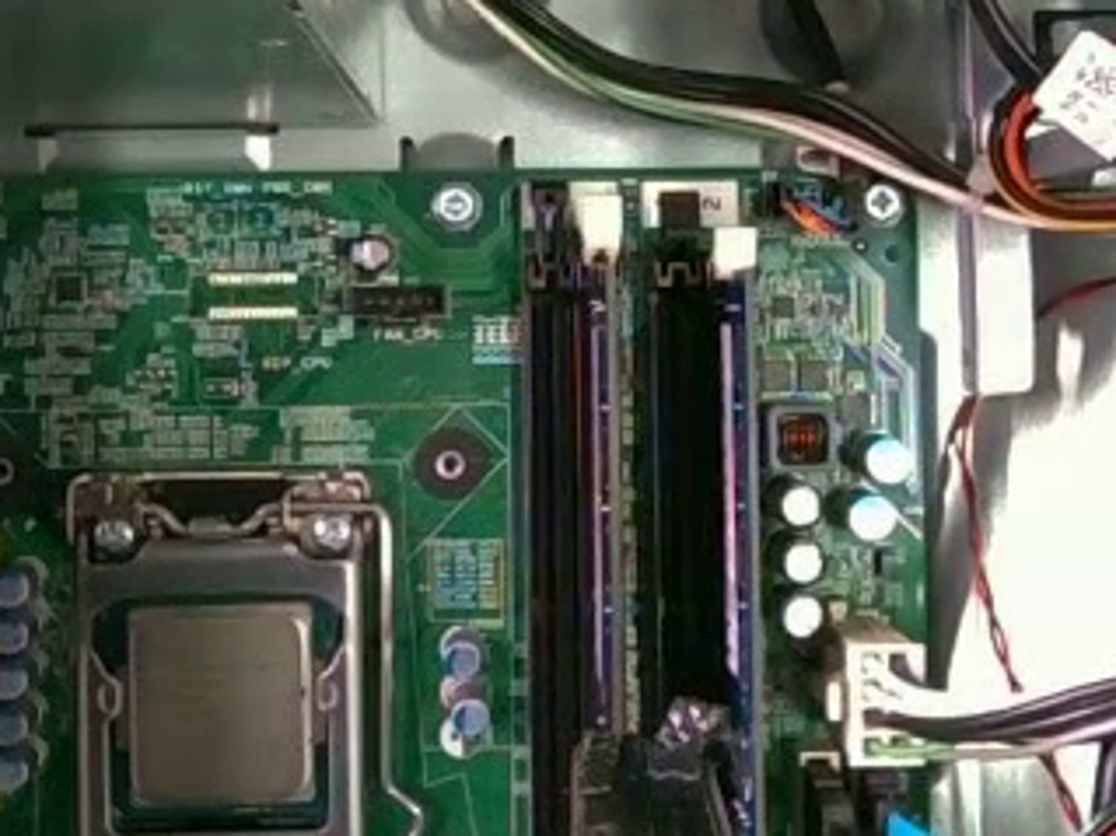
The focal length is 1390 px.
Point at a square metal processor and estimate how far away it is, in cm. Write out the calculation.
Position in the image: (218, 673)
Endpoints: (222, 606), (222, 806)
Size in the image = 806 - 606 = 200 px
True size ≈ 3.2 cm
Depth = focal length · true size / size in the image = 1390 · 3.2 / 200 = 22.2 cm
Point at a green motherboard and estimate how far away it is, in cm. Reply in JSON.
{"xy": [22, 575], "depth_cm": 22.3}
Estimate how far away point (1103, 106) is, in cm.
16.8
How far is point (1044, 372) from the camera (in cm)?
25.4
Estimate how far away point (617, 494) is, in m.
0.229
